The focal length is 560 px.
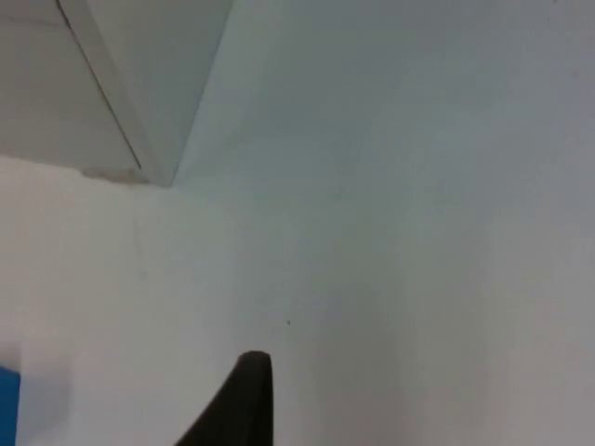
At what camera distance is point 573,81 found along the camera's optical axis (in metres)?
0.490

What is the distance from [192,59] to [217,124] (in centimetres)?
5.6

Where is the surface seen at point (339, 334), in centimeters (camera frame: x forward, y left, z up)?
(39.2, -3.0, -6.6)

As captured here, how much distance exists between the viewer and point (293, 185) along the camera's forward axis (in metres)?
0.445

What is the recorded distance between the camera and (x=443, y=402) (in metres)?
0.372

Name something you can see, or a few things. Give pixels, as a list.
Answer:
- block [6,405]

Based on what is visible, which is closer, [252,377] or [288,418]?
[252,377]

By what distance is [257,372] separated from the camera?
0.340ft

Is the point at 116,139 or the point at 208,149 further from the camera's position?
the point at 208,149

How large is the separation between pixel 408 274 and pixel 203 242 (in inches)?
6.04

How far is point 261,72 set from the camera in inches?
19.51

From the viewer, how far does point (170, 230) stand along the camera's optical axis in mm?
428

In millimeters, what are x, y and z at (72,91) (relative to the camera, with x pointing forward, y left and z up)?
(333, 130, 86)

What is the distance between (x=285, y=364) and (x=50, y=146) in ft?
0.755

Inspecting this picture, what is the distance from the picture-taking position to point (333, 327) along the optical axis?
1.293 ft

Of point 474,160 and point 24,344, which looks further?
point 474,160

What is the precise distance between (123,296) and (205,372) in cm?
8.2

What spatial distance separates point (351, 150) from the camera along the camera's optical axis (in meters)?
0.459
